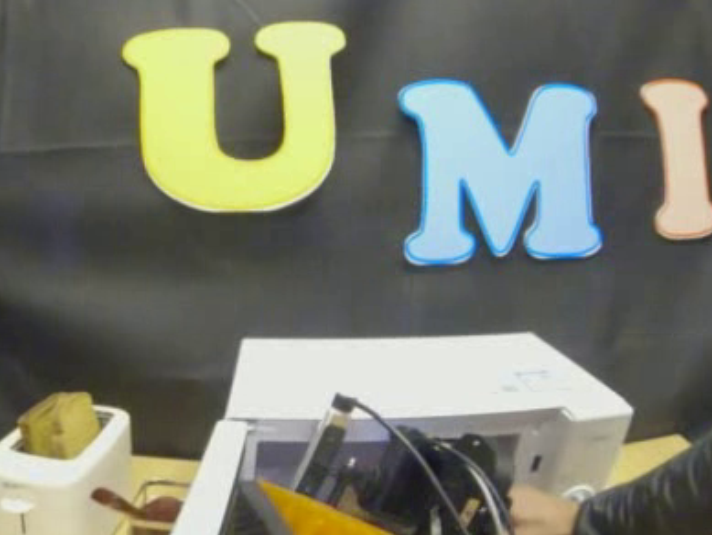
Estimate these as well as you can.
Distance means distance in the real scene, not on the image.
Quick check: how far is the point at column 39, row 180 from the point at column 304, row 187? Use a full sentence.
Between the point at column 39, row 180 and the point at column 304, row 187, the distance is 42.3 centimetres.
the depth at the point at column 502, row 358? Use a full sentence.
The point at column 502, row 358 is at a depth of 75.1 centimetres.
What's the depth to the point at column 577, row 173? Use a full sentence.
The point at column 577, row 173 lies at roughly 97.2 centimetres from the camera.
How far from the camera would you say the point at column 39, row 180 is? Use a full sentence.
From the viewpoint of this photo, the point at column 39, row 180 is 81.2 centimetres away.
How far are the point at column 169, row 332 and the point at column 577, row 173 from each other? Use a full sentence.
The Euclidean distance from the point at column 169, row 332 to the point at column 577, row 173 measures 75.8 centimetres.
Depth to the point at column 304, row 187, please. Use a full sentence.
The distance between the lens and the point at column 304, row 187 is 88.5 centimetres.
